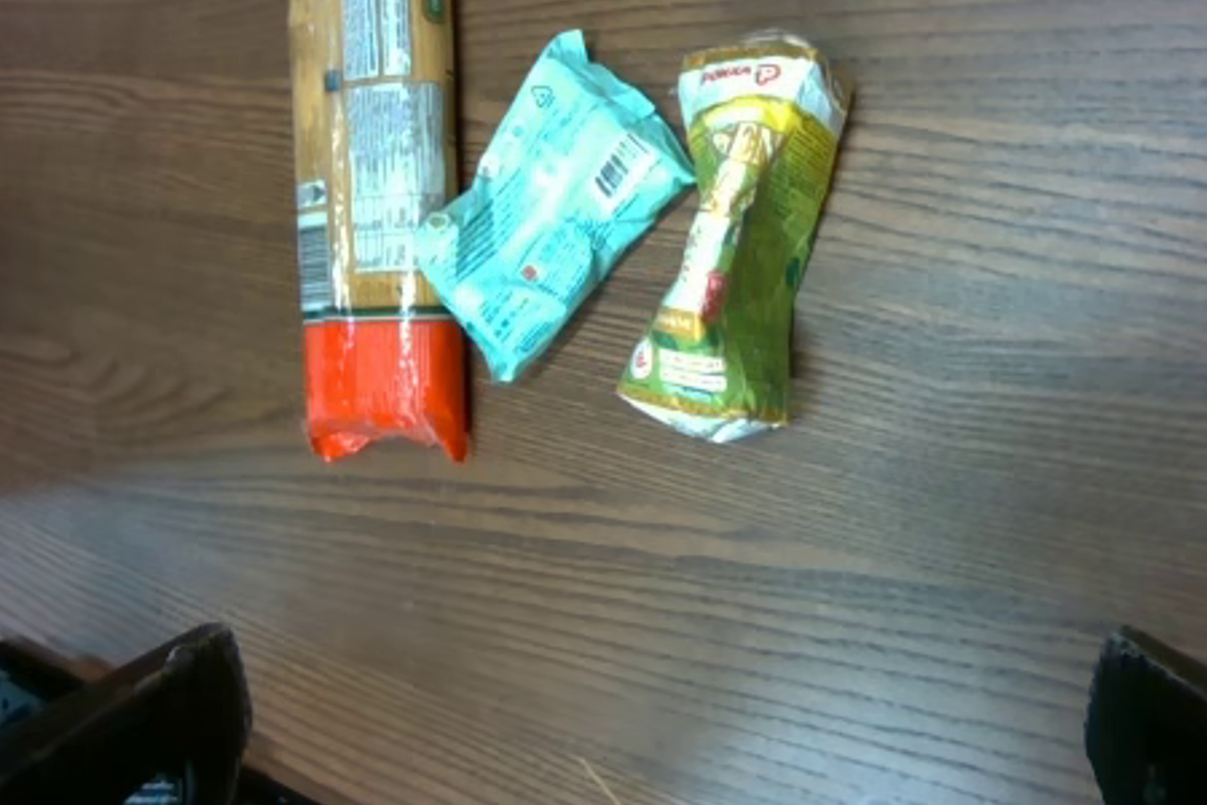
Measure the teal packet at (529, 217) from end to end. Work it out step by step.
True size ~ 11.4 cm
Opposite edges: (449, 308), (639, 93)
Size in pixels = sqrt((639 - 449)**2 + (308 - 93)**2) = 287 px
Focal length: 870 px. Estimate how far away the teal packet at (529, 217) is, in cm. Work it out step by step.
Distance from the camera = focal length * true size / size in pixels = 870 * 11.4 / 287 = 34.6 cm
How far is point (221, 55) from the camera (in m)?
0.46
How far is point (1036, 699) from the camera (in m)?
0.30
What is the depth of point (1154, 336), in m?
0.28
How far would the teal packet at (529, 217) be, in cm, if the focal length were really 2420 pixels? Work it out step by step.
Distance from the camera = focal length * true size / size in pixels = 2420 * 11.4 / 287 = 96.1 cm
